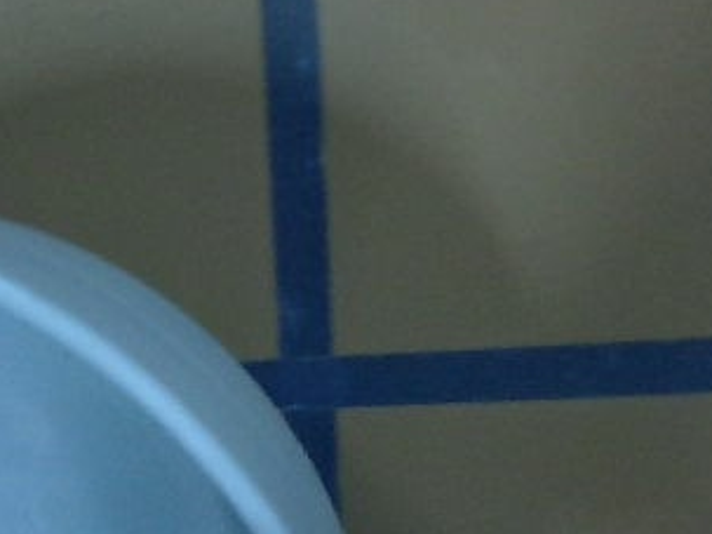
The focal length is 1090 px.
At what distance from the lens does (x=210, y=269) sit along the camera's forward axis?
18.5 cm

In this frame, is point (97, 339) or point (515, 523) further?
point (515, 523)

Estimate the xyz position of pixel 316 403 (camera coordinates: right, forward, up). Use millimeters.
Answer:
(-7, 189, -24)

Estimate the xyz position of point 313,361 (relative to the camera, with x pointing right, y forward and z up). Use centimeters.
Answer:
(-0.7, 18.7, -1.6)

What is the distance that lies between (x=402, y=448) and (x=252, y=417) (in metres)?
0.035

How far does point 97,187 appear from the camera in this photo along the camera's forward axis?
7.19 inches

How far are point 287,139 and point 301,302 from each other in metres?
0.028

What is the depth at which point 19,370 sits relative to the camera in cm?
16.8

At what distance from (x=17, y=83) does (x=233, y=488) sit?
0.262 ft

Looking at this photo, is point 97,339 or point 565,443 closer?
point 97,339

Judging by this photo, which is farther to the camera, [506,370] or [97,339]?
[506,370]

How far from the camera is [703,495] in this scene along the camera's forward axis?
18.9cm

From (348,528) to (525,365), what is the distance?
4.3 centimetres

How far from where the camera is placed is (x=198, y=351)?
16.8 cm

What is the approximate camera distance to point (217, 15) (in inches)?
6.88

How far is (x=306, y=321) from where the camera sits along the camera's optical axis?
0.609 ft

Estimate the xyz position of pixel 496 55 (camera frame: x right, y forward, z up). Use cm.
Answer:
(2.2, 17.4, 3.3)

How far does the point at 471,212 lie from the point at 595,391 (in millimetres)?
37

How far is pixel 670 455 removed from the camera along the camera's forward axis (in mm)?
187

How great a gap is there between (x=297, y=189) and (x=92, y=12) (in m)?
0.044

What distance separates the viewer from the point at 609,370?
0.606 ft
